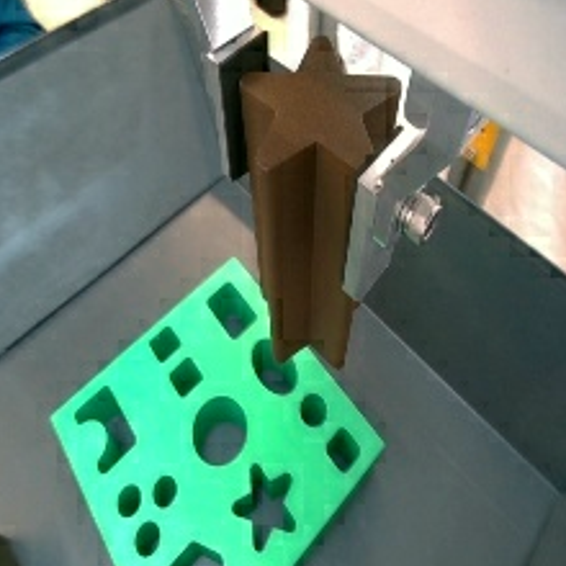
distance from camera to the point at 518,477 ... 40.9 centimetres.
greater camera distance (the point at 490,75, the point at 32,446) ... The point at 32,446.
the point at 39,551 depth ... 37.1 centimetres.
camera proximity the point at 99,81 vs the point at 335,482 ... The point at 335,482.
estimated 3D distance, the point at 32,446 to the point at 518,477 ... 51.2 centimetres.
